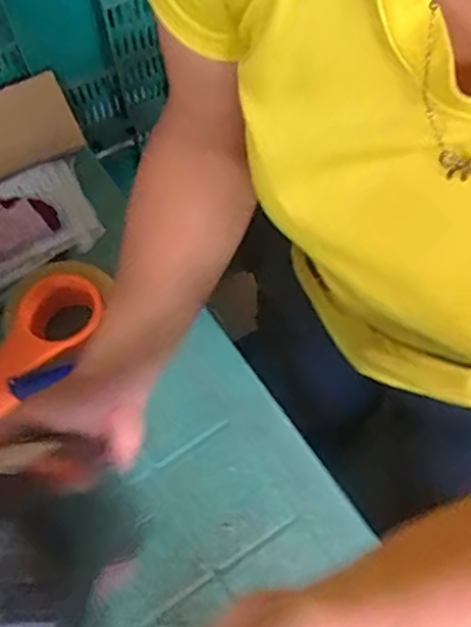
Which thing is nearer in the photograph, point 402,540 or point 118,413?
point 402,540

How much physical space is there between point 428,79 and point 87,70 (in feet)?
2.238

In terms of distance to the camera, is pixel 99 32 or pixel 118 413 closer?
pixel 118 413

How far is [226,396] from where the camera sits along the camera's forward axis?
594mm

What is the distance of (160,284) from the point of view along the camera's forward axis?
0.441 meters

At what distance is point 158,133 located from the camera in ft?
1.426

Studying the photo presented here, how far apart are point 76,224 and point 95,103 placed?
0.833ft

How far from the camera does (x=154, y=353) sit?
45.6cm

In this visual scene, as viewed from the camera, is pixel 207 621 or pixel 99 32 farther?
pixel 99 32

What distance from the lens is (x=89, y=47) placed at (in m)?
0.778

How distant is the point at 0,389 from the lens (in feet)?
1.783

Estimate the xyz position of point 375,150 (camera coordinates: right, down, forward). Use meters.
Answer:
(0.057, -0.065, 0.256)

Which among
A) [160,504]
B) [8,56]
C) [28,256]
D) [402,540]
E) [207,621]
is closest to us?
[402,540]

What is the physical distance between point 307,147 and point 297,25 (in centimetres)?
5.1

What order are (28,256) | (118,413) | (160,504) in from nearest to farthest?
(118,413) < (160,504) < (28,256)

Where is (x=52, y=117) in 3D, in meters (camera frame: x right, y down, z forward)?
(-0.215, -0.228, 0.740)

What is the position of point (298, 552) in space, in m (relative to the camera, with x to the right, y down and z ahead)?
(0.055, 0.210, 0.528)

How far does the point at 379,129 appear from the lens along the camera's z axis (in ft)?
0.817

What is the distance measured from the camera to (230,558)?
52.9 centimetres

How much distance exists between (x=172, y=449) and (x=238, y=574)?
129mm

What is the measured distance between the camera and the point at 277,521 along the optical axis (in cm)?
54.3

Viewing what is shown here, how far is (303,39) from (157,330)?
0.256 metres

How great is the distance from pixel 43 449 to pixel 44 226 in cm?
35.0
